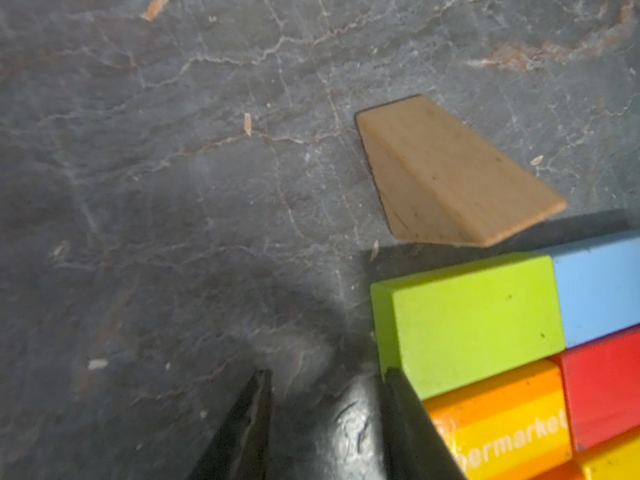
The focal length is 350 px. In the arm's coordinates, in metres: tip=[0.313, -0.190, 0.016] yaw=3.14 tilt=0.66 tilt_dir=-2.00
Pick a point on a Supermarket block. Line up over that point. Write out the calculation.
Supermarket block: at (502, 425)
Where the gripper would land: (315, 385)
Error right in the image ≈ 0.055 m
Error up in the image ≈ -0.013 m
Image right, in the arm's axes = (cos(yaw), sin(yaw)) = (cos(3.14), sin(3.14)) = (-1.000, 0.002)
Image up, in the arm's axes = (-sin(yaw), cos(yaw)) = (-0.002, -1.000)
Move = error right × image right + error up × image up = 0.055 × (-1.000, 0.002) + (-0.013) × (-0.002, -1.000) = (-0.055, 0.013) m
Target = tip + move = (0.313, -0.190) + (-0.055, 0.013) = (0.258, -0.177) m
Distance to move = √((-0.055)² + 0.013²) = 0.057 m
Lined up to begin with (within 0.02 m)? 0.057 ≥ 0.02, so no
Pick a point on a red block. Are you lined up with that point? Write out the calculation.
Red block: at (626, 382)
Where the gripper would land: (315, 385)
Error right in the image ≈ 0.110 m
Error up in the image ≈ -0.008 m
Image right, in the arm's axes = (cos(yaw), sin(yaw)) = (cos(3.14), sin(3.14)) = (-1.000, 0.002)
Image up, in the arm's axes = (-sin(yaw), cos(yaw)) = (-0.002, -1.000)
Move = error right × image right + error up × image up = 0.110 × (-1.000, 0.002) + (-0.008) × (-0.002, -1.000) = (-0.110, 0.008) m
Target = tip + move = (0.313, -0.190) + (-0.110, 0.008) = (0.203, -0.182) m
Distance to move = √((-0.110)² + 0.008²) = 0.110 m
Lined up (within 0.02 m)? 0.110 ≥ 0.02, so no
